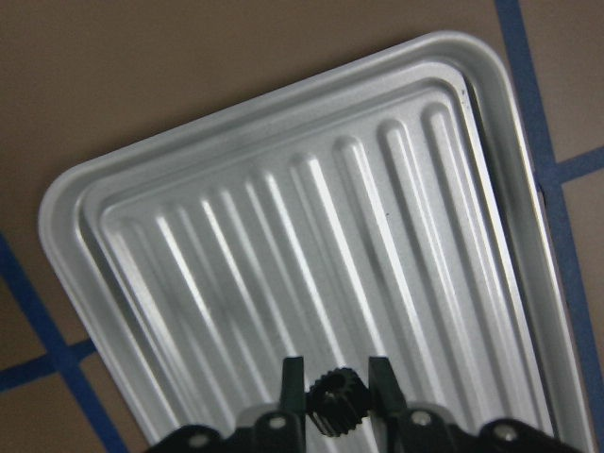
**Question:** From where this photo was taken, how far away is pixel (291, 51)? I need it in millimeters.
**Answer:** Approximately 179 mm

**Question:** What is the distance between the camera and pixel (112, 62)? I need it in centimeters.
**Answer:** Approximately 17.4 cm

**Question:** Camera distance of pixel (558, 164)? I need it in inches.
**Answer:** Approximately 7.9 in

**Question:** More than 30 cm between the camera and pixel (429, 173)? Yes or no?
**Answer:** No

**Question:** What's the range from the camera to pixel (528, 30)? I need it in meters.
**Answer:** Approximately 0.185 m

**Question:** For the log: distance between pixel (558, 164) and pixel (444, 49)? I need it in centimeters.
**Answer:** Approximately 7.6 cm

